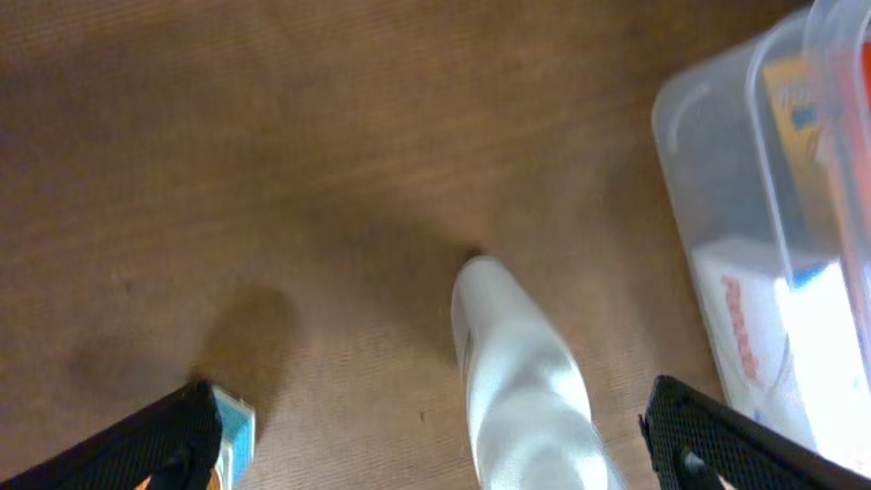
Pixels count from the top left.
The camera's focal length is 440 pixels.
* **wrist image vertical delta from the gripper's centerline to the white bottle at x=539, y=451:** down 0.005 metres
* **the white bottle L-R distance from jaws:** right 0.022 metres
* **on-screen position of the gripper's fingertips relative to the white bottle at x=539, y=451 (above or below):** above
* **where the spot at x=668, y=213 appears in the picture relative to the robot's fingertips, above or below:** above
